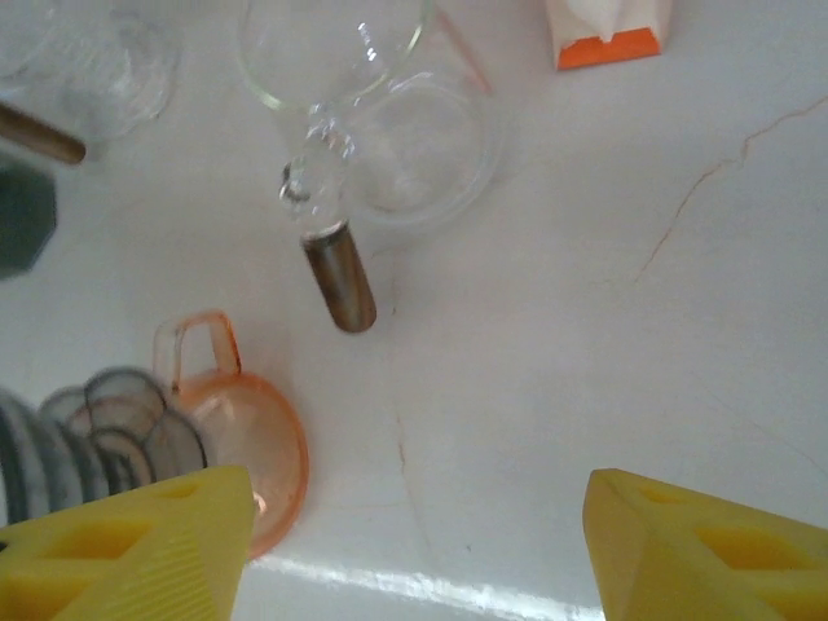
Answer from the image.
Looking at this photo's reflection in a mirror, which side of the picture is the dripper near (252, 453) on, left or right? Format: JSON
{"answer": "right"}

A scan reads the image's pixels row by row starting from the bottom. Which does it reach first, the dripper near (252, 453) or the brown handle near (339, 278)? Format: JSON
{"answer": "the dripper"}

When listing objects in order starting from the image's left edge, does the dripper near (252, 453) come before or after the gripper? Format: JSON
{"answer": "before"}

